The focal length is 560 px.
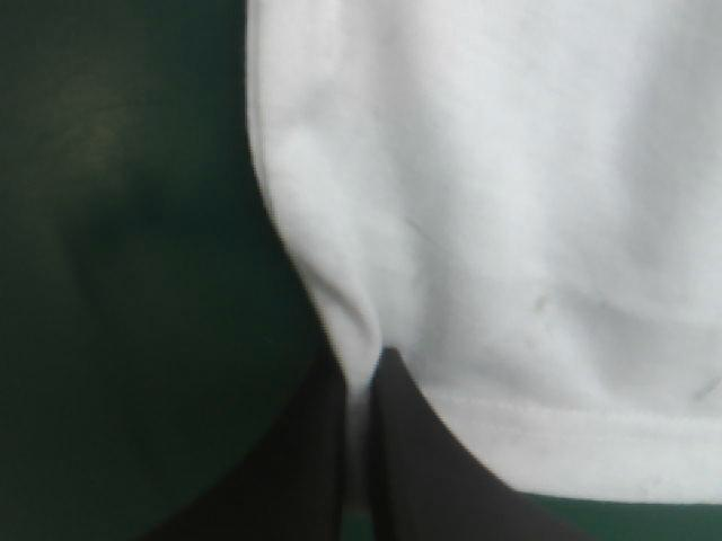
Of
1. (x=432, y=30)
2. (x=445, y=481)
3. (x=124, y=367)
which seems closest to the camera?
(x=445, y=481)

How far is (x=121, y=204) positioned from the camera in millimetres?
104

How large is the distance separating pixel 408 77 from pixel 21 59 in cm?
6.3

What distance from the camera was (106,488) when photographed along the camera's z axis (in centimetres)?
13.7

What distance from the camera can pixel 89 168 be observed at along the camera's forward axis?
101mm

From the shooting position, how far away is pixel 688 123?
0.325 feet

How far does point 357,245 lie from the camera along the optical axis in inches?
4.18

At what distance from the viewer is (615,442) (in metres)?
0.127

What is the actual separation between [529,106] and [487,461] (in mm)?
78

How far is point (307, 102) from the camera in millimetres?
96

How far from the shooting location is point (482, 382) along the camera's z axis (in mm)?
120

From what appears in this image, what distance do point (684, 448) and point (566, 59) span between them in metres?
0.093

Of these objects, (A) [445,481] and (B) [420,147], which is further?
(B) [420,147]

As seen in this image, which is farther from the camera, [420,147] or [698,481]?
[698,481]

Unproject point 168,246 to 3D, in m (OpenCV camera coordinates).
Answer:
(-0.036, 0.001, 0.108)

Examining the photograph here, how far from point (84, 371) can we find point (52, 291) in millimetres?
20

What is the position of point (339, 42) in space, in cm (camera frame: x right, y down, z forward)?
(-0.3, -3.3, 9.3)

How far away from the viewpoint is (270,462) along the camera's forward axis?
7.5 centimetres

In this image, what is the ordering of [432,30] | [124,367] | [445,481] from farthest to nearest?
[124,367]
[432,30]
[445,481]

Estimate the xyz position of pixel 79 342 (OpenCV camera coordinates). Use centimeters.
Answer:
(-5.8, 2.1, 11.7)

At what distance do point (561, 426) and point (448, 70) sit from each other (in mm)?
82

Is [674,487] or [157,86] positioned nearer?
[157,86]

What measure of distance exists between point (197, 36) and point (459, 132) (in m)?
0.046
